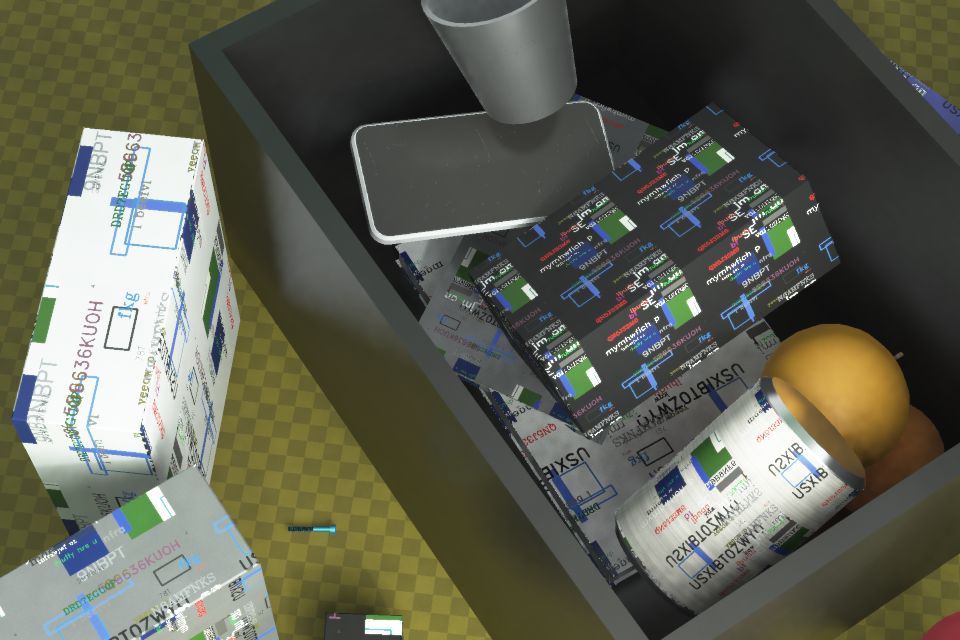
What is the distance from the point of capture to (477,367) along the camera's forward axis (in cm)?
101.4

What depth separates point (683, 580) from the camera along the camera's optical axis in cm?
85.0

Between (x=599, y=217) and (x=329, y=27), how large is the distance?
0.177 metres

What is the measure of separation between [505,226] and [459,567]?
18.9 centimetres

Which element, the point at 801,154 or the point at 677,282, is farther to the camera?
the point at 801,154

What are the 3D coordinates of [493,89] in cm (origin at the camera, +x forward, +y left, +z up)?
(92.7, -0.7, 12.3)

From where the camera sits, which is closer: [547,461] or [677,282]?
[677,282]

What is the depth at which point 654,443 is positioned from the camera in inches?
39.83

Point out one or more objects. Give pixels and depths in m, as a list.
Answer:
- bolt (315, 529): 1.000 m

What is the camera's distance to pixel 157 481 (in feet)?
2.839

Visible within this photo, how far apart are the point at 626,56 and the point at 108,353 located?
1.483 ft

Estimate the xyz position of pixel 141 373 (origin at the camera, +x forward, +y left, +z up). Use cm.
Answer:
(82.7, 16.1, -2.5)

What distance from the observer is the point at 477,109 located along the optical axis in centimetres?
109.6

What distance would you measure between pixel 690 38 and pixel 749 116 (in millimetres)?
61

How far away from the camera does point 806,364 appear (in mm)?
903

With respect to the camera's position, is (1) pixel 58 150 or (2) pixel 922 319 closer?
(2) pixel 922 319

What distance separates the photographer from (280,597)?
984mm

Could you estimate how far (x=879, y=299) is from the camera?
100.7 centimetres
